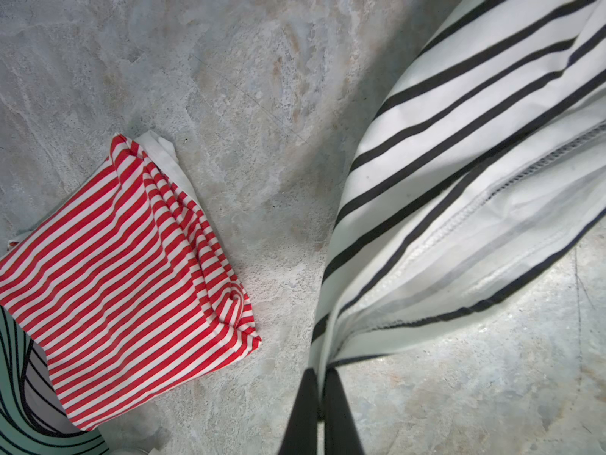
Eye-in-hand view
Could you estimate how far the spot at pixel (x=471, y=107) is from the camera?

In camera coordinates, the spot at pixel (x=471, y=107) has a depth of 138 mm.

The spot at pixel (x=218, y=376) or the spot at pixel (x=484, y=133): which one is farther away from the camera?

Between the spot at pixel (x=218, y=376) and the spot at pixel (x=484, y=133), the more distant from the lens is the spot at pixel (x=218, y=376).

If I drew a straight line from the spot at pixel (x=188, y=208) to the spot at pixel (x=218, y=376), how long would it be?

A straight line from the spot at pixel (x=188, y=208) to the spot at pixel (x=218, y=376) would be 143 mm long.

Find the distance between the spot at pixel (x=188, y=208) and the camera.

In this image, the depth of the spot at pixel (x=188, y=208) is roughly 207 mm.

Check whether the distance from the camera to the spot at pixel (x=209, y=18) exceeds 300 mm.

no

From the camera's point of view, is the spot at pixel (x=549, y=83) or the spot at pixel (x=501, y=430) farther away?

Between the spot at pixel (x=501, y=430) and the spot at pixel (x=549, y=83), the object deeper in the scene is the spot at pixel (x=501, y=430).

